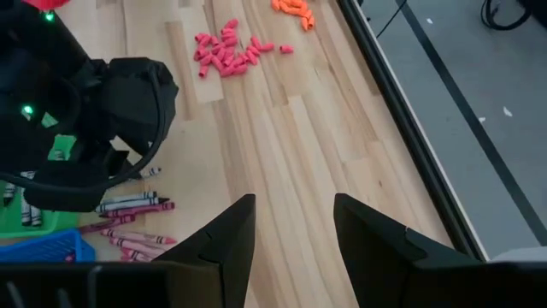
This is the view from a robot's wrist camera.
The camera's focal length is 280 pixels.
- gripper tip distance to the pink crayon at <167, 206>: 0.287 meters
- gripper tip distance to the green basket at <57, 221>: 0.303 meters
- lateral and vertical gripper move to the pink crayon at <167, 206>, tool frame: left 0.143 meters, down 0.130 meters
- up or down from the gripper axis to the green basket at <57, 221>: down
